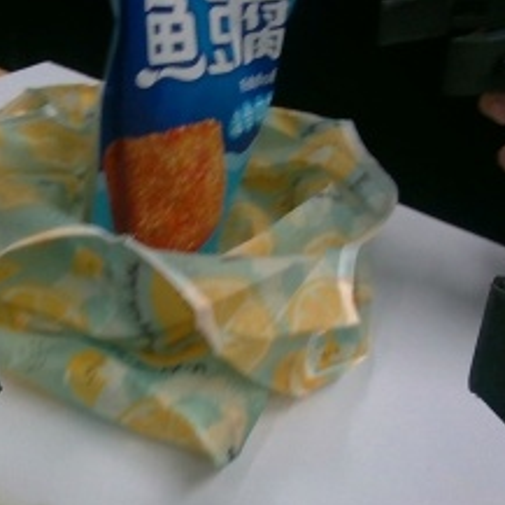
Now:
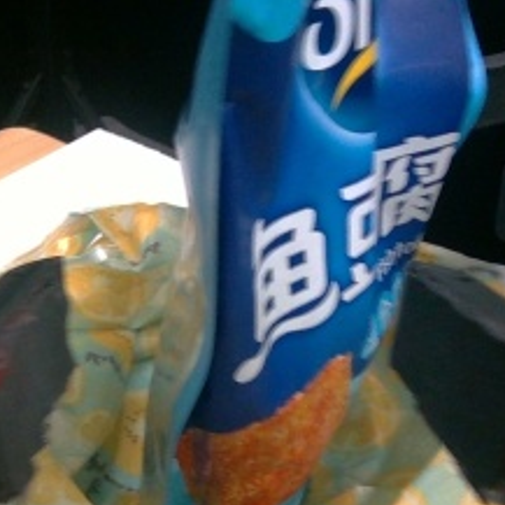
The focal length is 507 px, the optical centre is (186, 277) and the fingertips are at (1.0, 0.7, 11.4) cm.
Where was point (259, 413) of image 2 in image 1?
[154, 124]
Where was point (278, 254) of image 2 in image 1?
[163, 18]
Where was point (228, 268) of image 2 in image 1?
[129, 3]
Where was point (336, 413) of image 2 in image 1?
[216, 180]
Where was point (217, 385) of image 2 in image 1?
[126, 91]
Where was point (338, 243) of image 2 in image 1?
[204, 28]
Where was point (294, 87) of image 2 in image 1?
out of view
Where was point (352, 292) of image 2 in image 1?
[215, 68]
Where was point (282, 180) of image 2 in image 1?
out of view
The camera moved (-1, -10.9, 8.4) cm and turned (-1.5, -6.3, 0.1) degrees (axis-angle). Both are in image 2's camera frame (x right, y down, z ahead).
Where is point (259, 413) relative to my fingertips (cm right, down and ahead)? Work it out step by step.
Same point in image 1: (154, 124)
Lens distortion: small
Corrected for the turn = (154, 124) rotated by (1.5, 6.3, -0.1) degrees = (209, 110)
Shift in y = 110 - 413 = -303 px
Pixels from centre = 110 - 277 = -167 px
Depth = (focal length * move down - pixels from centre * move ahead) / shift = (507 * (-10.9) - (-167) * 8.4) / (-303) = (-5526.3 - (-1402.8)) / (-303) = -4123.5 / (-303) = 13.6 cm
Right of the camera = (x - centre x) * depth / focal length = (259 - 186) * 13.6 / 507 = 2.0 cm
Down from the camera = (y - centre y) * depth / focal length = (413 - 277) * 13.6 / 507 = 3.6 cm
From the fingertips = (right, down, depth) - fingertips = (2.0, 3.6, 13.6) - (1.0, 0.7, 11.4) = (1.0, 2.9, 2.2) cm
Between the fingers? no
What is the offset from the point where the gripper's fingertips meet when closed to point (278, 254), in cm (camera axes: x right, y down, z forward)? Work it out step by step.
Same point in image 1: (163, 18)
Lens distortion: small
Corrected for the turn = (163, 18) rotated by (1.5, 6.3, -0.1) degrees = (218, 1)
Shift in y = 1 - 254 = -253 px
Pixels from centre = 1 - 277 = -276 px
Depth = (focal length * move down - pixels from centre * move ahead) / shift = (507 * (-10.9) - (-276) * 8.4) / (-253) = (-5526.3 - (-2318.4)) / (-253) = -3207.9 / (-253) = 12.7 cm
Right of the camera = (x - centre x) * depth / focal length = (278 - 186) * 12.7 / 507 = 2.3 cm
Down from the camera = (y - centre y) * depth / focal length = (254 - 277) * 12.7 / 507 = -0.6 cm
From the fingertips = (right, down, depth) - fingertips = (2.3, -0.6, 12.7) - (1.0, 0.7, 11.4) = (1.3, -1.3, 1.3) cm
Between the fingers? no
